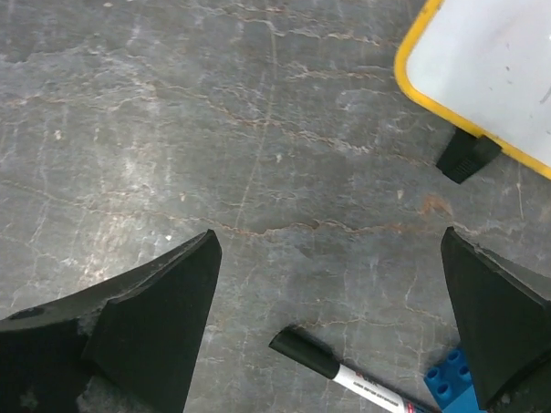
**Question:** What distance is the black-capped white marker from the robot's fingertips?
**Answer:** roughly 101 mm

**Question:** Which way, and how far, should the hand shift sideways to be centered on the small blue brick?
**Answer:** Maybe 67 mm to the right.

